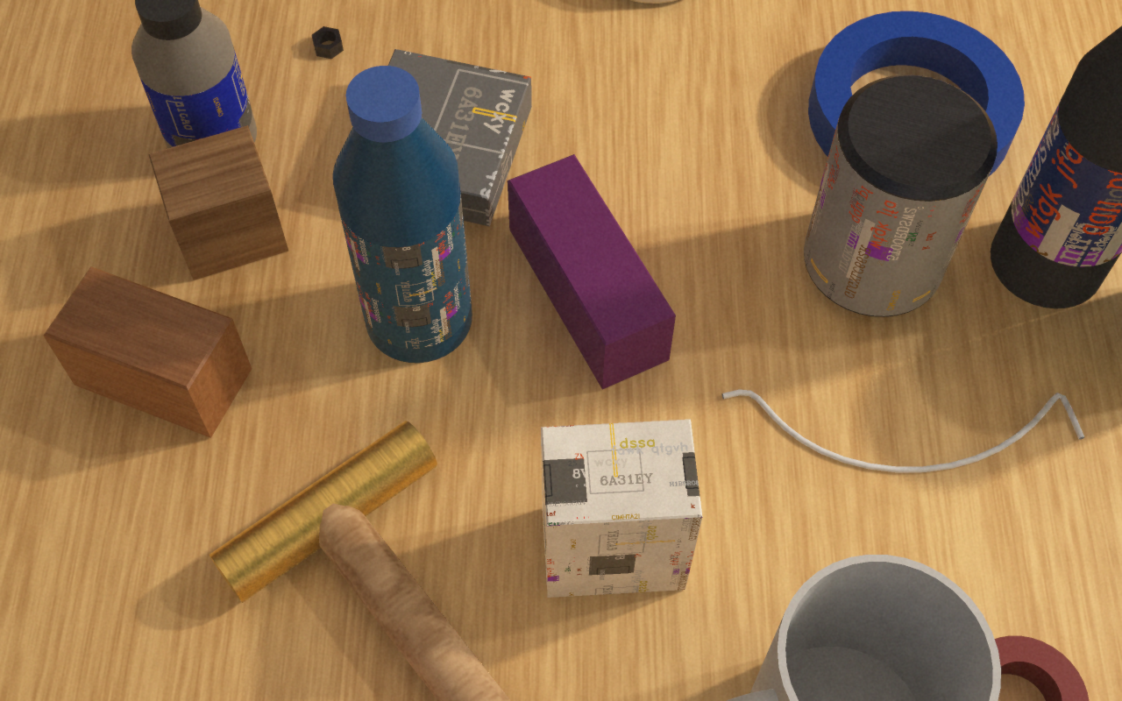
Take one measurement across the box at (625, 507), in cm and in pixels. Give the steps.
Actual span ≈ 6.5 cm
Opposite edges: (543, 512), (700, 503)
Span in pixels = √((700 − 543)² + (512 − 503)²) = 157 px
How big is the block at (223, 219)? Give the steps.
Actual span ≈ 6.9 cm
Opposite edges: (199, 139), (238, 265)
Span in pixels = √((238 − 199)² + (265 − 139)²) = 132 px
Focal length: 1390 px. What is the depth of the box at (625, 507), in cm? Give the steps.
Distance from the camera = focal length × actual span ÷ span in pixels = 1390 × 6.5 ÷ 157 = 57.5 cm
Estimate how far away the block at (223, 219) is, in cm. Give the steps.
Distance from the camera = focal length × actual span ÷ span in pixels = 1390 × 6.9 ÷ 132 = 72.7 cm
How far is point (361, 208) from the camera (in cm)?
59.8
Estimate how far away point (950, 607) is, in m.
0.542
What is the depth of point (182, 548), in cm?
65.5
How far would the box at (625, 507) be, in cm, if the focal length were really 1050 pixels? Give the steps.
Distance from the camera = focal length × actual span ÷ span in pixels = 1050 × 6.5 ÷ 157 = 43.5 cm
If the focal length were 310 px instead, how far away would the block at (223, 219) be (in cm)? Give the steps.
Distance from the camera = focal length × actual span ÷ span in pixels = 310 × 6.9 ÷ 132 = 16.2 cm
